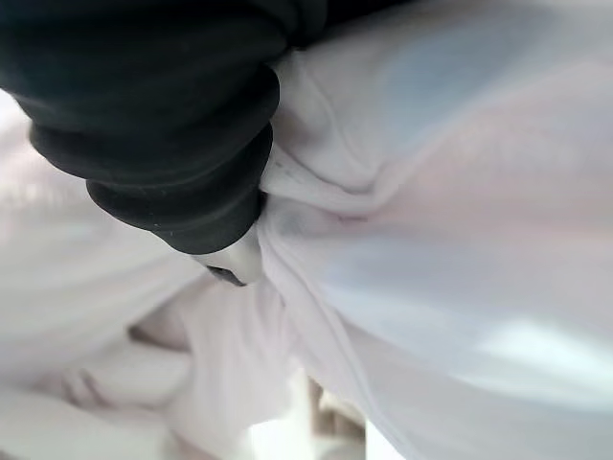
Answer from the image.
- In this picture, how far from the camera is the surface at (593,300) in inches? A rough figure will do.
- approx. 3 in
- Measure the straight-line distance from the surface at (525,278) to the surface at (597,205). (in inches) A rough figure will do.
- approx. 1 in
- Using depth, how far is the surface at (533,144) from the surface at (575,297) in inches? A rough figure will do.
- approx. 3 in
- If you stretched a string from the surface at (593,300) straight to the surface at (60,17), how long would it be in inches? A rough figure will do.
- approx. 5 in
